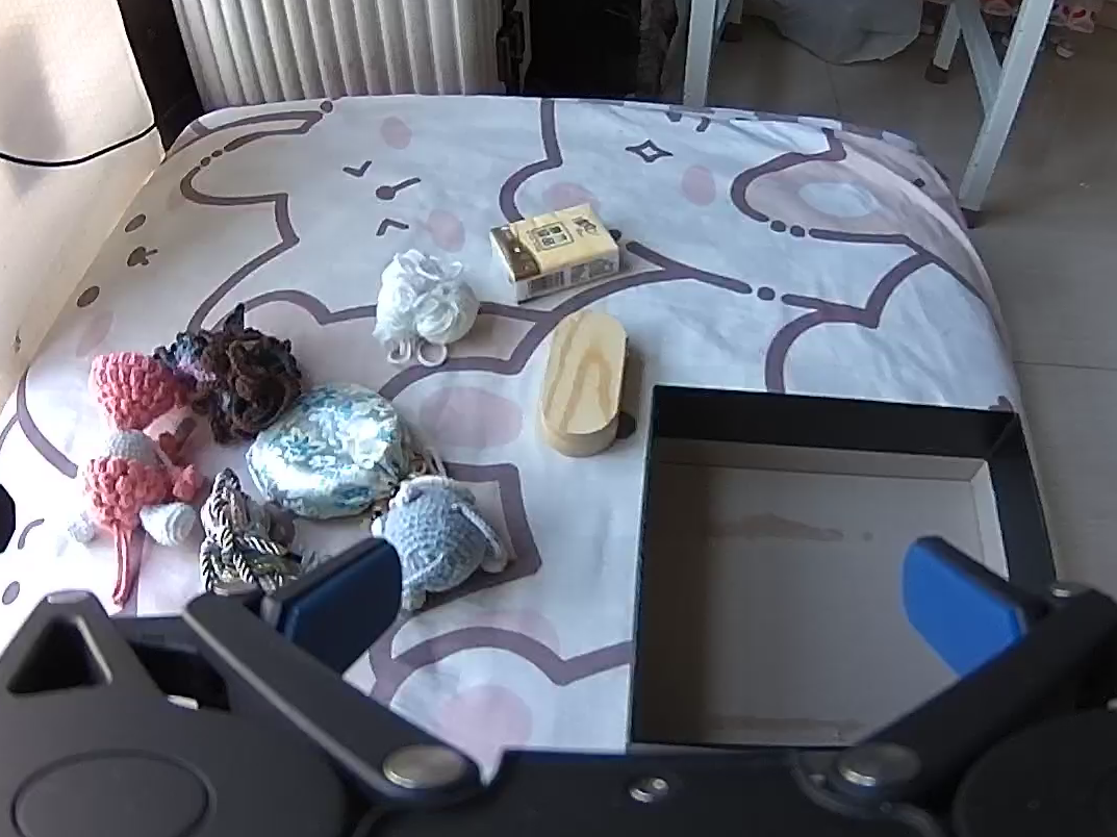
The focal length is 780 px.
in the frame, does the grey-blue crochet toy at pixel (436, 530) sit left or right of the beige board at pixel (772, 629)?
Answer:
left
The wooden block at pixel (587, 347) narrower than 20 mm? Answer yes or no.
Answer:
no
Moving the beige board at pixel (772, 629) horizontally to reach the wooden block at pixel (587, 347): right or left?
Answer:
left
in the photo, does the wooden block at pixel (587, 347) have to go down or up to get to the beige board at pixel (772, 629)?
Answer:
down
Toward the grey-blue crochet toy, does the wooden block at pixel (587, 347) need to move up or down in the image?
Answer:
down
